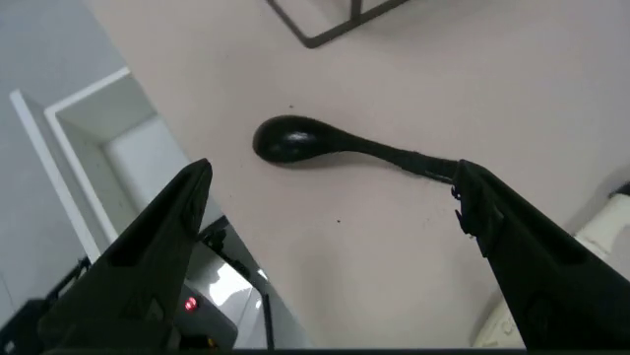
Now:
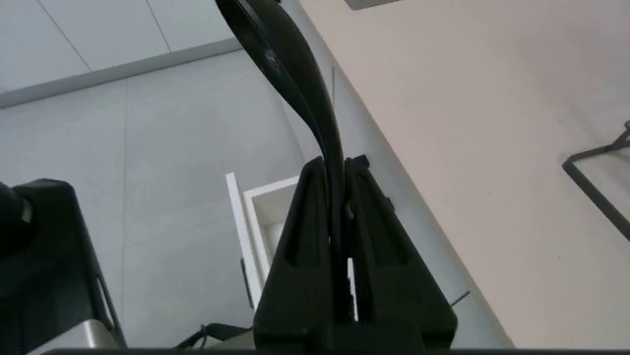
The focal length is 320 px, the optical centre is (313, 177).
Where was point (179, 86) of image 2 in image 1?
out of view
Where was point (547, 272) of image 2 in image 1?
[194, 86]
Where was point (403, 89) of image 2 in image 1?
out of view
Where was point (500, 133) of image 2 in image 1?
out of view
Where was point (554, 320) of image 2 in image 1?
[193, 123]
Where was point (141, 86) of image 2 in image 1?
out of view
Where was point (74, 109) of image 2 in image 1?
out of view
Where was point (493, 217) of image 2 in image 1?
[154, 53]
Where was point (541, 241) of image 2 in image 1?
[193, 61]
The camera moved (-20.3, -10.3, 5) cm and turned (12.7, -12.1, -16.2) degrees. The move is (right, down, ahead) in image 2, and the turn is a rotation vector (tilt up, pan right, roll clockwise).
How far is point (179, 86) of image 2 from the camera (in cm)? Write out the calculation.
Same point in image 1: out of view, so can't triangulate
Depth ≈ 158.8 cm
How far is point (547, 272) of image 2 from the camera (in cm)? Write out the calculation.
Same point in image 1: (194, 86)
Lens distortion: small
With the camera's turn undone = (194, 86) rotated by (-12.7, 12.1, 16.2) degrees = (287, 143)
Shift in x = 287 - 547 = -260 px
Pixels from centre = 287 - 313 = -26 px
Depth = (focal length * move right - pixels from centre * move ahead) / shift = (320 * (-20.3) - (-26) * 5) / (-260) = (-6496 - (-130)) / (-260) = -6366 / (-260) = 24.5 cm
